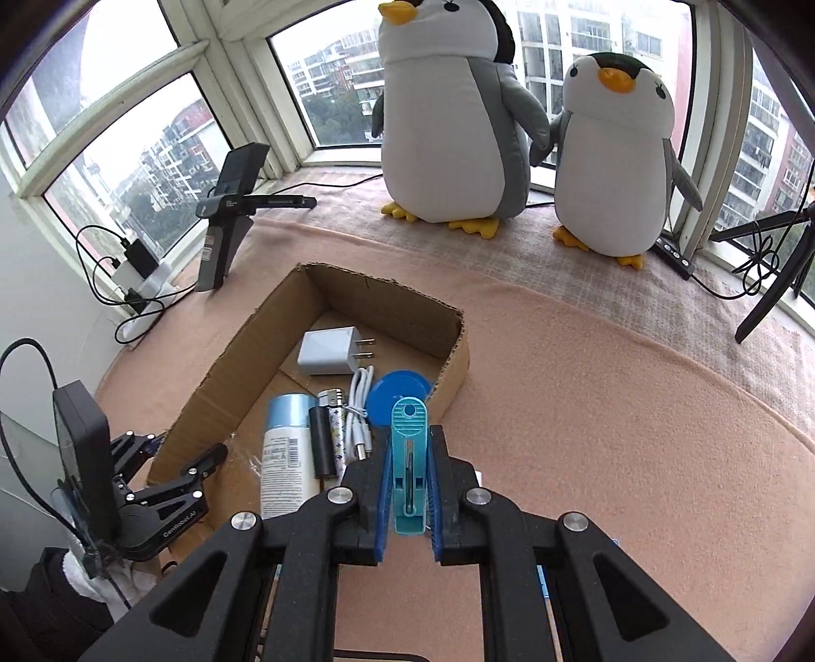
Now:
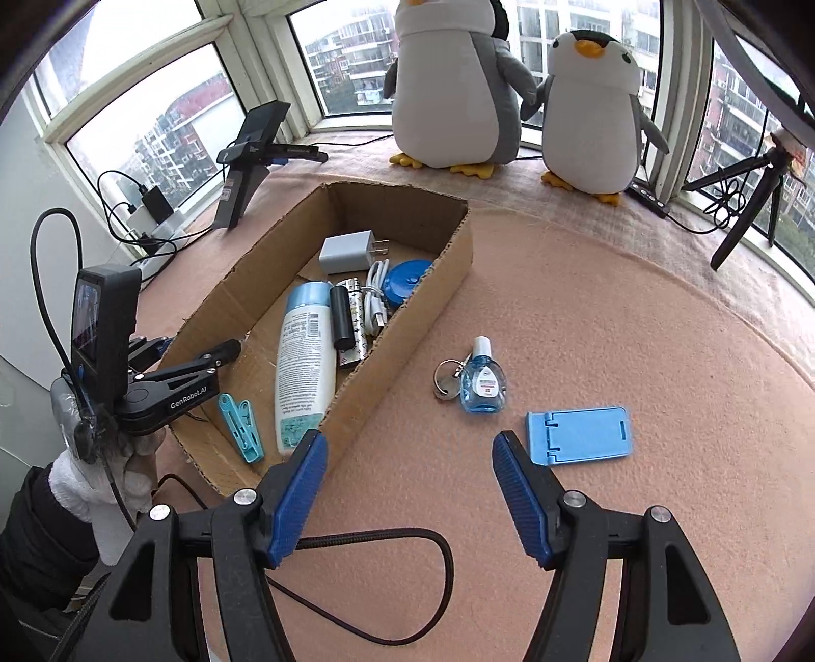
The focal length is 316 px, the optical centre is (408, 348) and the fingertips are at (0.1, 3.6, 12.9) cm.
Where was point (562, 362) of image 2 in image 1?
[559, 493]
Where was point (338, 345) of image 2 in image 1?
[320, 477]
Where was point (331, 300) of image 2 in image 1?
[310, 423]
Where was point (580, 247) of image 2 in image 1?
[593, 336]
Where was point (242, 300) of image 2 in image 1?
[223, 403]
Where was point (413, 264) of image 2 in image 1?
[400, 377]
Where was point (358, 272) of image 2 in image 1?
[342, 376]
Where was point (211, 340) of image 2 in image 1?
[196, 445]
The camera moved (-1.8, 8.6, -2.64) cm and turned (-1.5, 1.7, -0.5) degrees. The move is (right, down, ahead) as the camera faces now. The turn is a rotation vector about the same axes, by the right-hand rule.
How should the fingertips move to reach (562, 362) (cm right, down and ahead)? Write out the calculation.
In image 1: (559, 493)
Lens distortion: too large to triangulate
Depth by eye: about 21.6 cm
Right of the camera: about 11.5 cm
Down from the camera: about 1.1 cm
Offset = (right, down, depth) - fingertips = (11.5, 1.1, 21.6) - (0.1, 3.6, 12.9) = (11.4, -2.5, 8.7) cm
Between the fingers? no
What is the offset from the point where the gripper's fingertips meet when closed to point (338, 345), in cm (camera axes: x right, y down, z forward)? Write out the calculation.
In image 1: (320, 477)
Lens distortion: too large to triangulate
Depth by eye: about 21.7 cm
Right of the camera = (x - centre x) * depth / focal length = (338 - 408) * 21.7 / 316 = -4.8 cm
Down from the camera = (y - centre y) * depth / focal length = (345 - 348) * 21.7 / 316 = -0.2 cm
Offset = (right, down, depth) - fingertips = (-4.8, -0.2, 21.7) - (0.1, 3.6, 12.9) = (-4.9, -3.8, 8.8) cm
Between the fingers? no
